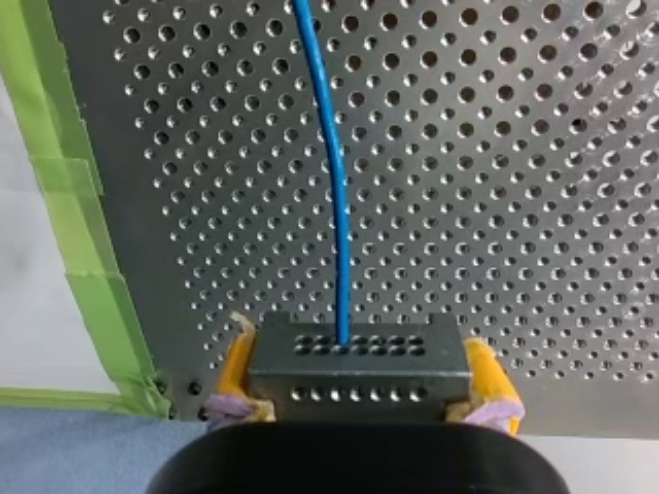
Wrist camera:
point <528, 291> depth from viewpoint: 40.4 cm
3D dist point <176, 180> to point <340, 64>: 13.0 cm
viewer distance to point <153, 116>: 37.2 cm
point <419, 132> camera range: 35.3 cm
